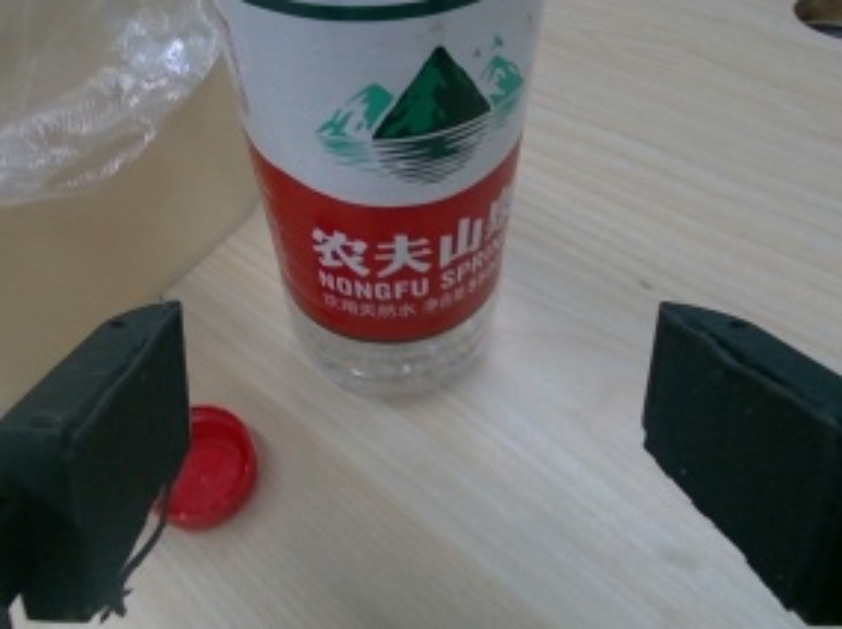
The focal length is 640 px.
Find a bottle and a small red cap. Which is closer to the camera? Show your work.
Bottle: at (379, 33), depth ~ 9.6 cm
Small red cap: at (214, 485), depth ~ 17.4 cm
Comparison: 9.6 < 17.4
Closer: bottle
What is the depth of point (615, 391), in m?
0.188
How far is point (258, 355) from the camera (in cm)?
20.5
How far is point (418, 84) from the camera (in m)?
0.103
